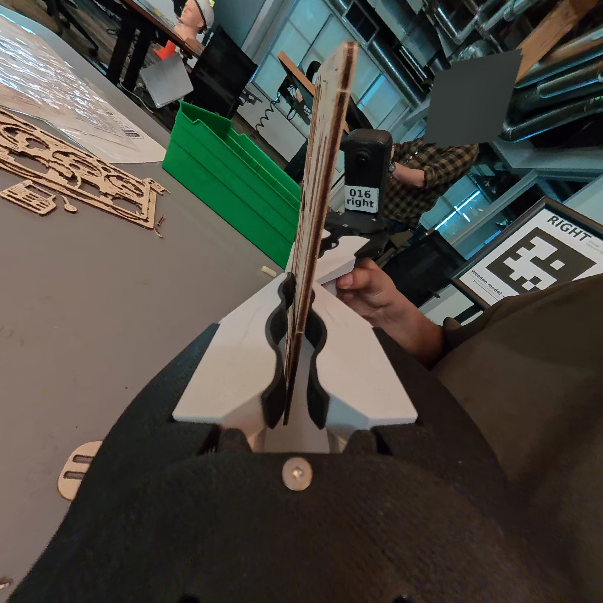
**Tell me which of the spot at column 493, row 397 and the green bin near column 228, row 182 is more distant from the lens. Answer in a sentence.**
The green bin near column 228, row 182 is further away.

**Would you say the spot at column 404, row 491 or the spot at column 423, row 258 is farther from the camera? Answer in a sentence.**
The spot at column 423, row 258, it's more distant.

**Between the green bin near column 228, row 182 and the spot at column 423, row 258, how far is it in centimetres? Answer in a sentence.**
I get 202.5 cm.

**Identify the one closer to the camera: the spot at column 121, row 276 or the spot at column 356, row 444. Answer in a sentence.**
It's the spot at column 356, row 444.

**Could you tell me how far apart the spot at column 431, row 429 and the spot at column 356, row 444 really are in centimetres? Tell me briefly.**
Best guess: 2.0 cm.

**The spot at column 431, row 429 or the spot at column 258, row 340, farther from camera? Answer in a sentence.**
The spot at column 258, row 340 lies farther out.

